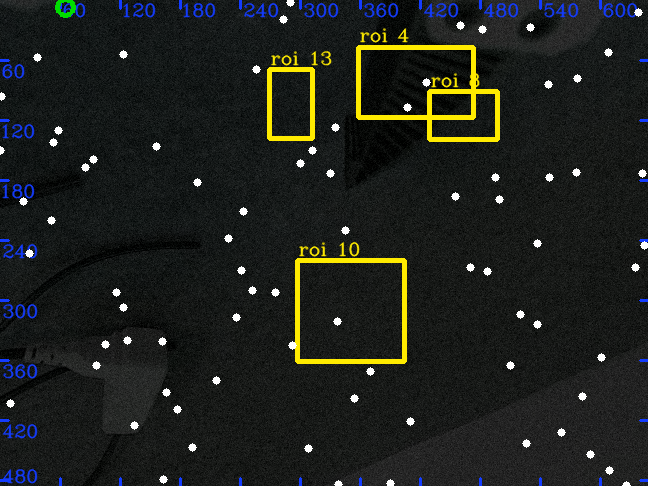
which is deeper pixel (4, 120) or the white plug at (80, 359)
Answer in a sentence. My answer is the white plug at (80, 359).
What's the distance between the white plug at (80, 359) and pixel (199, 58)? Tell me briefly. Estimated: 14.0 cm.
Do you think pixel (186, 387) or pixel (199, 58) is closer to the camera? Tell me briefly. Should be pixel (199, 58).
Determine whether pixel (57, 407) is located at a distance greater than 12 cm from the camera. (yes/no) Yes
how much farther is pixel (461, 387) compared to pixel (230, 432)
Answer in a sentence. That's about 7.2 cm.
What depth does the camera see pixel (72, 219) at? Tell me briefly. 19.9 cm.
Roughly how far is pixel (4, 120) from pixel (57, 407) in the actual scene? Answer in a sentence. They're about 14.9 cm apart.
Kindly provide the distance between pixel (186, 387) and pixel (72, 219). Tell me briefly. Roughly 11.8 cm.
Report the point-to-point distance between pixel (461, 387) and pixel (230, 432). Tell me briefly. Just about 18.4 cm.
